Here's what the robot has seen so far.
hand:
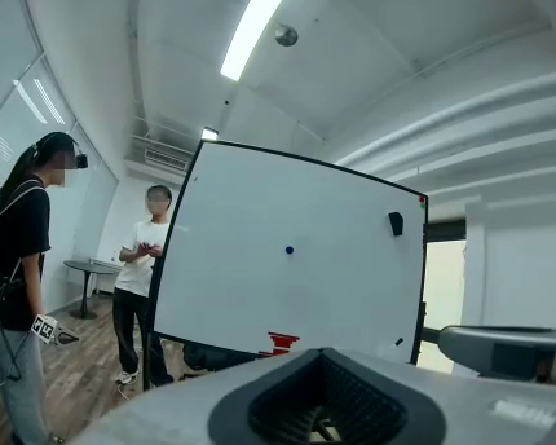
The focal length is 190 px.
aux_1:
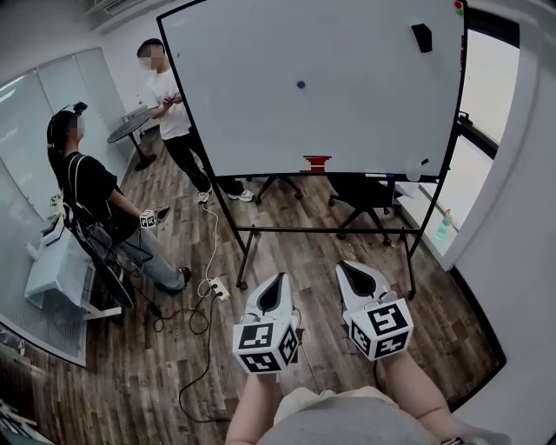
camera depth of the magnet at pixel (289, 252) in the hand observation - 80 cm.
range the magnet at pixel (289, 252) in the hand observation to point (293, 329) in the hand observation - 32 cm.
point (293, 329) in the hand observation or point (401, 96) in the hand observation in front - Point (293, 329) in the hand observation.
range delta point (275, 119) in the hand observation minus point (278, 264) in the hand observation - 176 cm.
